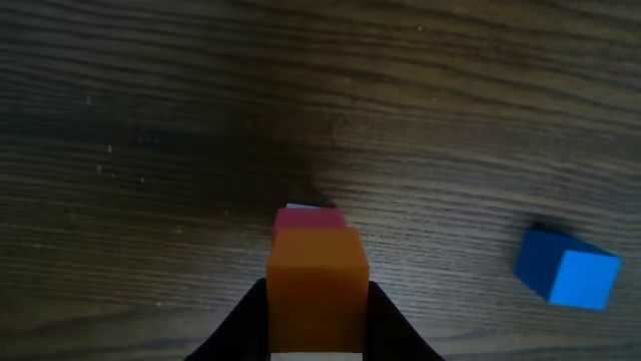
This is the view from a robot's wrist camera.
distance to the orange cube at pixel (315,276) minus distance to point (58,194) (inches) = -2.8
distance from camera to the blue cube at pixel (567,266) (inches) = 5.5
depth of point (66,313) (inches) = 6.5
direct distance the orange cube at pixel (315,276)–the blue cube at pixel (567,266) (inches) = 4.9
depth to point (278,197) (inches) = 6.2
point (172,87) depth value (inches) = 5.8
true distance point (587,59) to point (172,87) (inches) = 7.5
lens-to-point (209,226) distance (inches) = 6.3
